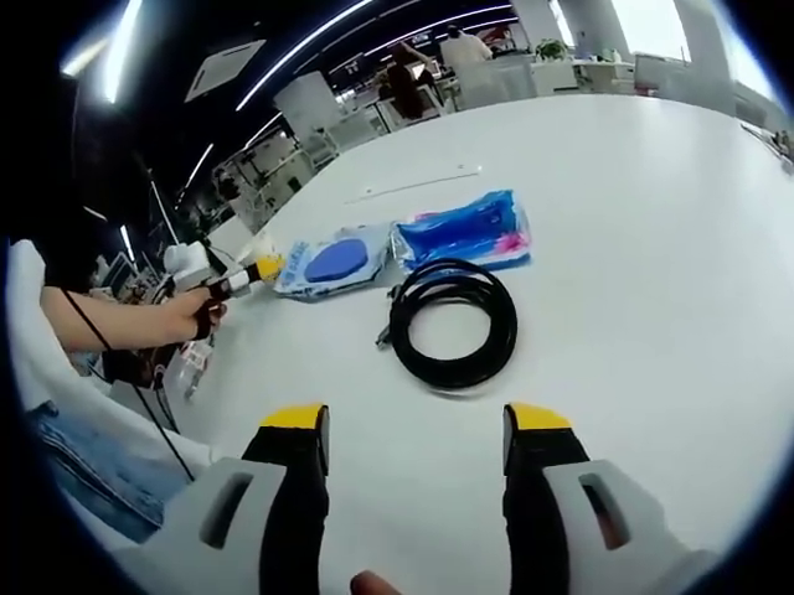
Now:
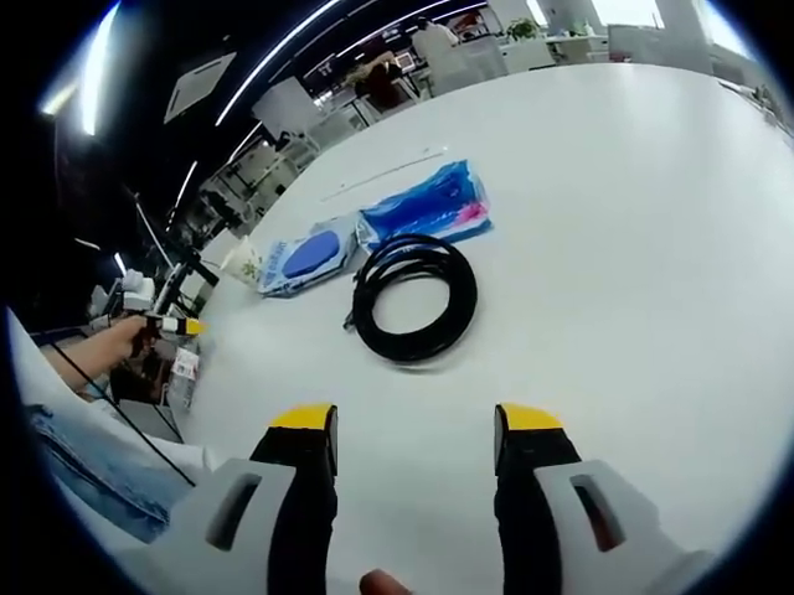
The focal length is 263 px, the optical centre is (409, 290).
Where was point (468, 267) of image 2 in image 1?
[509, 298]
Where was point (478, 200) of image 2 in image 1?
[518, 231]
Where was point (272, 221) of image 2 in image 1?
[290, 217]
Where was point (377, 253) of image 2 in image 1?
[417, 273]
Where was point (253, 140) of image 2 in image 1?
[271, 130]
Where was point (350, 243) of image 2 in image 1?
[383, 256]
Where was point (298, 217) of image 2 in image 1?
[319, 217]
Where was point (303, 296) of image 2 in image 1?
[327, 304]
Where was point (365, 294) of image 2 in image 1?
[401, 313]
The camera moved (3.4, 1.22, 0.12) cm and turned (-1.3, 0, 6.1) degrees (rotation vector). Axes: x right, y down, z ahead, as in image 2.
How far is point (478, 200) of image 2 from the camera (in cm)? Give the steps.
Same point in image 1: (518, 231)
Lens distortion: too large to triangulate
Depth by eye ≈ 23.9 cm
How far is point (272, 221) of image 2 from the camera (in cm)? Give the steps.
Same point in image 1: (290, 217)
Lens distortion: too large to triangulate
Depth by eye ≈ 68.8 cm
